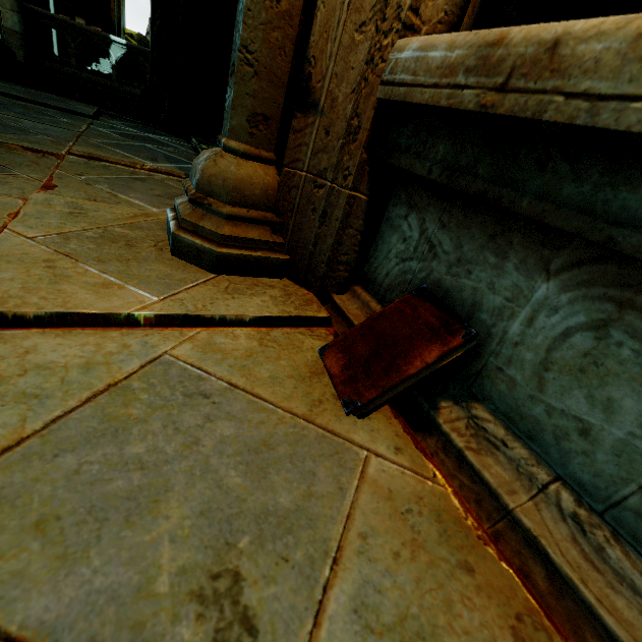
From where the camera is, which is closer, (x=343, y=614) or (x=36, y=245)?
(x=343, y=614)

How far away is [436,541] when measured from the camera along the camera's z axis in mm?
608

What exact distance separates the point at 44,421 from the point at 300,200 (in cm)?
95

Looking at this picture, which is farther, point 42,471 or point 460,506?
point 460,506

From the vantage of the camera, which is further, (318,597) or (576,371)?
(576,371)

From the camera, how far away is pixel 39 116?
2.69m

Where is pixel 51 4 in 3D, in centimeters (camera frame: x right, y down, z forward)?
(-1043, -1224, 1260)

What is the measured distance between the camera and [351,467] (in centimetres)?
69

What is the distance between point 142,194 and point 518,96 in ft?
5.95

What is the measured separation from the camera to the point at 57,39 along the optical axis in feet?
42.4

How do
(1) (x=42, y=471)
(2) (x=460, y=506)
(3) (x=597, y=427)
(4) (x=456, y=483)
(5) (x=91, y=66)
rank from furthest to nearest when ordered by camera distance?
(5) (x=91, y=66)
(4) (x=456, y=483)
(2) (x=460, y=506)
(3) (x=597, y=427)
(1) (x=42, y=471)

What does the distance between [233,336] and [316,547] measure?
588 mm

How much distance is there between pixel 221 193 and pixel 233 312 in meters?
0.43

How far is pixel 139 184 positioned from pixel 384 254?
162 centimetres

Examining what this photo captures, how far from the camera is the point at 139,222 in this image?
1.37m

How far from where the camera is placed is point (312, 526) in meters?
0.57

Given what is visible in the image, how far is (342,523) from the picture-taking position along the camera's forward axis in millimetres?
585

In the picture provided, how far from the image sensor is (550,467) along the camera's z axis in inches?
26.7

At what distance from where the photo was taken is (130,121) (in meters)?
4.10

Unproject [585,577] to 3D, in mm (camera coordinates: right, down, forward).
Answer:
(463, 449, 570)

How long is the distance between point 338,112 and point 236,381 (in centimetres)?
88

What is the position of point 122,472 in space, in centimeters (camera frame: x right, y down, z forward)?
(-34, 26, 55)

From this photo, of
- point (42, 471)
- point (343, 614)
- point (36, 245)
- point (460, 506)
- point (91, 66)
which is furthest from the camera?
point (91, 66)
